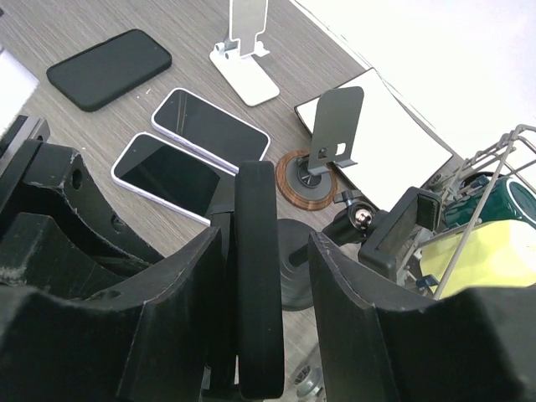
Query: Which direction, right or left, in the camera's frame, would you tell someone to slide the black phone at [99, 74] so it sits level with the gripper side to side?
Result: right
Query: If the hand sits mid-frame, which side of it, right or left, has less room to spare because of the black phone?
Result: left
